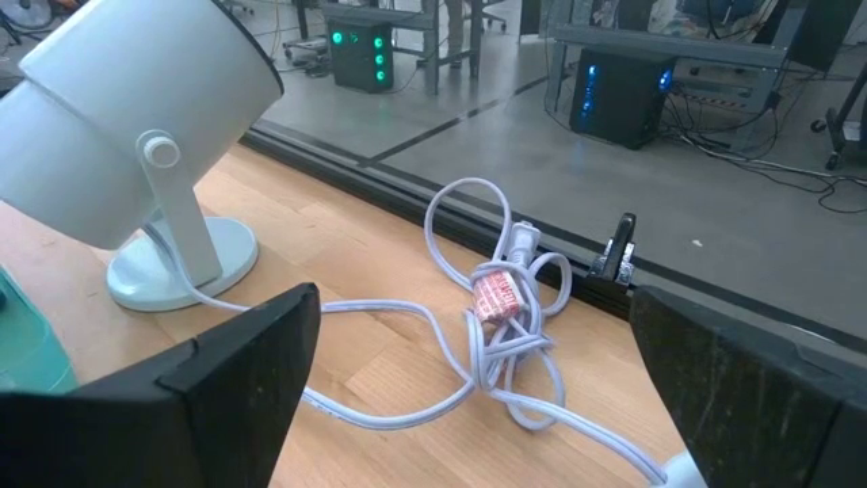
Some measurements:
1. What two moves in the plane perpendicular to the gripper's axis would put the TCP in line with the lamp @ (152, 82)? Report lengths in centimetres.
16.5 to the left, 5.6 up
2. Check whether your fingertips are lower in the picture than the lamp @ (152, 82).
yes
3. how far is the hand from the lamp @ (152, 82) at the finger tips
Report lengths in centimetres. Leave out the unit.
23.5
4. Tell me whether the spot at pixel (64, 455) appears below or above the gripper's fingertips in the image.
below
